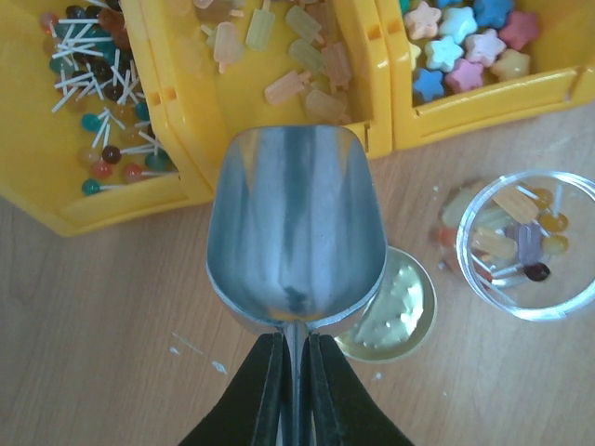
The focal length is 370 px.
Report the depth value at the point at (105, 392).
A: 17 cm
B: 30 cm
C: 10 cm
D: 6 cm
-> B
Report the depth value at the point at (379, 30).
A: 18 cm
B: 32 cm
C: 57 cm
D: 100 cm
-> A
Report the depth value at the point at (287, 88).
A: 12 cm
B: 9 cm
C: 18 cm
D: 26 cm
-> D
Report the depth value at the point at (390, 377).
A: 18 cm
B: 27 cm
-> B
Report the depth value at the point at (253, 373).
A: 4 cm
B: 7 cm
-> B
